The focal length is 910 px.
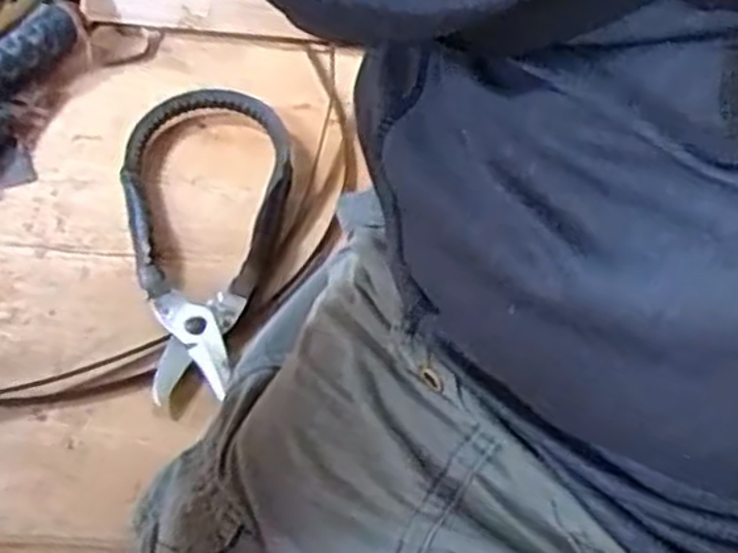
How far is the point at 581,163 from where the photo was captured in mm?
218

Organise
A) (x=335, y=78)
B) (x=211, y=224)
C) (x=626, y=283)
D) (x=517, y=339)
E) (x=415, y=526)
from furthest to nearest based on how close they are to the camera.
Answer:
1. (x=335, y=78)
2. (x=211, y=224)
3. (x=415, y=526)
4. (x=517, y=339)
5. (x=626, y=283)

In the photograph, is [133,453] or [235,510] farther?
[133,453]

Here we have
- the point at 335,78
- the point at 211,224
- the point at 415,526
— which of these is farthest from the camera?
the point at 335,78

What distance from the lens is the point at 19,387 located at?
444 mm

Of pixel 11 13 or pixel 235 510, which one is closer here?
pixel 235 510

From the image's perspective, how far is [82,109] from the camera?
1.901 feet

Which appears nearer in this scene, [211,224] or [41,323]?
[41,323]

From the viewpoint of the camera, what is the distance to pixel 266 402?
1.197 feet

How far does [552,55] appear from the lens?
218 millimetres

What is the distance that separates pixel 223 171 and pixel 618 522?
0.34m

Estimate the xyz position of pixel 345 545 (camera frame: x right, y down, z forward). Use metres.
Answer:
(-0.008, 0.091, 0.308)

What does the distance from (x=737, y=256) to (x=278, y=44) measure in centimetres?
48.4

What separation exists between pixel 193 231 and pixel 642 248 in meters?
0.35

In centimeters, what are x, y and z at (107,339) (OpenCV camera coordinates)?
(-13.7, 3.3, 47.1)

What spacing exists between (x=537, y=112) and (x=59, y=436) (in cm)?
30.8

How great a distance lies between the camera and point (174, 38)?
2.040ft

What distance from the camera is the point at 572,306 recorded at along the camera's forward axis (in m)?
0.22

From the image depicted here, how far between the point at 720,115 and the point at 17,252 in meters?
0.41

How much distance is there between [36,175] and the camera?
1.753ft

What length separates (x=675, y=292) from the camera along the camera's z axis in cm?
20.9

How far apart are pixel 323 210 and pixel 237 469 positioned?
0.757ft

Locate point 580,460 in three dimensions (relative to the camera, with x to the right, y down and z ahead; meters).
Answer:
(0.066, 0.057, 0.288)
